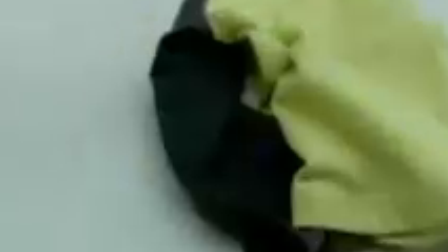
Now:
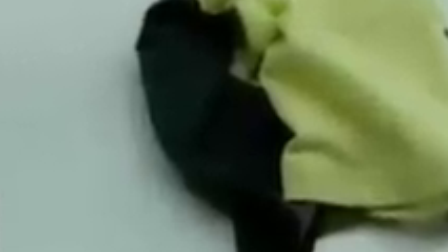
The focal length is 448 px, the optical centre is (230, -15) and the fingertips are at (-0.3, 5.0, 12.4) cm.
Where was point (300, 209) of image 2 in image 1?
[308, 235]
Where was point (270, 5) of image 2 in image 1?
[282, 35]
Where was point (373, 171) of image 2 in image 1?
[380, 197]
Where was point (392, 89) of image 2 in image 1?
[400, 117]
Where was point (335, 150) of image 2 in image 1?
[344, 177]
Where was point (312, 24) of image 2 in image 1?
[323, 53]
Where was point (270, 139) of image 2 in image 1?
[279, 166]
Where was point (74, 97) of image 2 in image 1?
[86, 121]
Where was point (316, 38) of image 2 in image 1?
[327, 68]
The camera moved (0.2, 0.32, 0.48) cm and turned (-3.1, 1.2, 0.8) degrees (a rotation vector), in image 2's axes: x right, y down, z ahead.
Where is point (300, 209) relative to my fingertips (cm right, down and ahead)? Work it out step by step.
In image 1: (308, 235)
Lens distortion: too large to triangulate
Depth by eye ≈ 18.2 cm
Right of the camera ≈ 3.1 cm
Down from the camera ≈ 10.1 cm
From the fingertips = (right, down, depth) − fingertips = (3.1, 10.1, 18.2) − (-0.3, 5.0, 12.4) = (3.4, 5.1, 5.8) cm
Is that point where the fingertips would close? no
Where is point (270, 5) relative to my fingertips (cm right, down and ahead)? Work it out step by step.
In image 1: (282, 35)
Lens distortion: small
Without the rotation = (282, 35) rotated by (3.1, -1.2, -0.8) degrees = (273, 10)
Disparity in y = 10 − 5 = 5 px, too small to triangulate
Depth by eye ≈ 28.4 cm
Right of the camera = (x − centre x) × depth / focal length = (270 − 230) × 28.4 / 448 = 2.5 cm
Down from the camera = (y − centre y) × depth / focal length = (5 − (-15)) × 28.4 / 448 = 1.3 cm
From the fingertips = (right, down, depth) − fingertips = (2.5, 1.3, 28.4) − (-0.3, 5.0, 12.4) = (2.8, -3.7, 16.0) cm
Is that point where the fingertips would close? no
